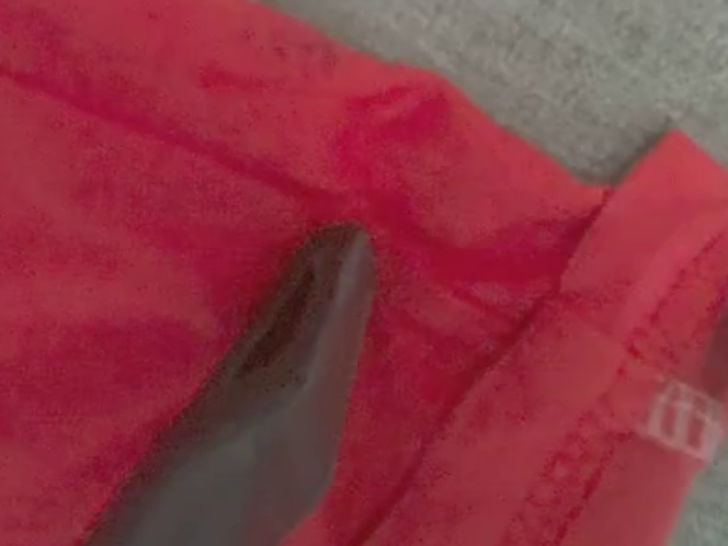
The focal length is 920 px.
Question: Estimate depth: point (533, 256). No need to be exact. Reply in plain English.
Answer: Point (533, 256) is at a depth of 9 cm.

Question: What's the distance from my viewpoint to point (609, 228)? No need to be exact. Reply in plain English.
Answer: The range from the camera to point (609, 228) is 9 cm.

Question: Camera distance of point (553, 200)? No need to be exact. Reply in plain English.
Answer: From where the picture was taken, point (553, 200) is about 9 cm away.

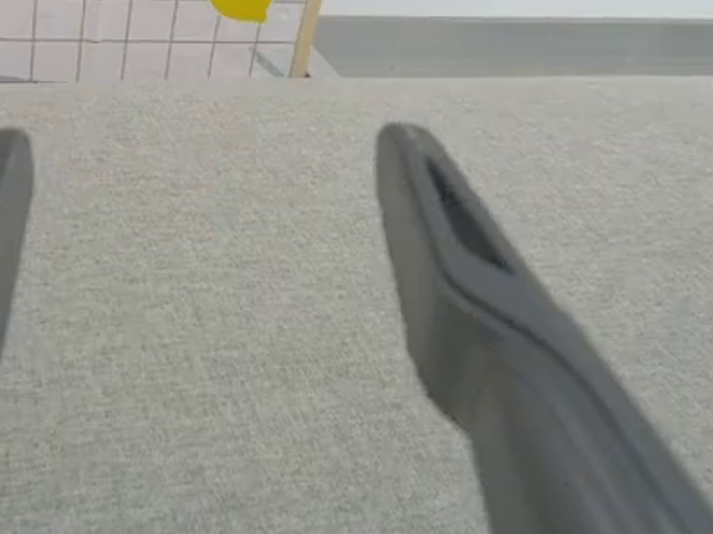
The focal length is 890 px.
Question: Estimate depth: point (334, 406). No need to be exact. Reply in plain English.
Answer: Point (334, 406) is at a depth of 25 cm.

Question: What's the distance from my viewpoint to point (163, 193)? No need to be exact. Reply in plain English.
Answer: The range from the camera to point (163, 193) is 31 cm.

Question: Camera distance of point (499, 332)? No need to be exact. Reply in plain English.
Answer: From where the picture was taken, point (499, 332) is about 8 cm away.

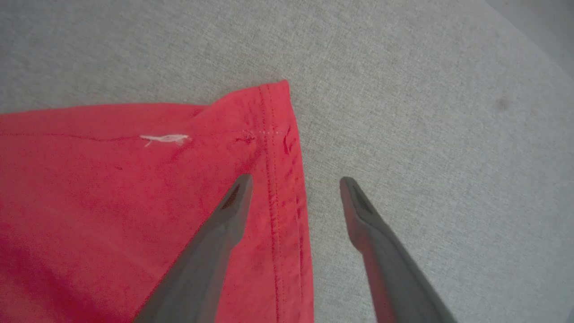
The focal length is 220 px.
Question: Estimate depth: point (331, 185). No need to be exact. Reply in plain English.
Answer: Point (331, 185) is at a depth of 15 cm.

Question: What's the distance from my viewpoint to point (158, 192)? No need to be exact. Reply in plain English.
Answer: The range from the camera to point (158, 192) is 13 cm.

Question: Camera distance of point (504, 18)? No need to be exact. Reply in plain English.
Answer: From where the picture was taken, point (504, 18) is about 19 cm away.

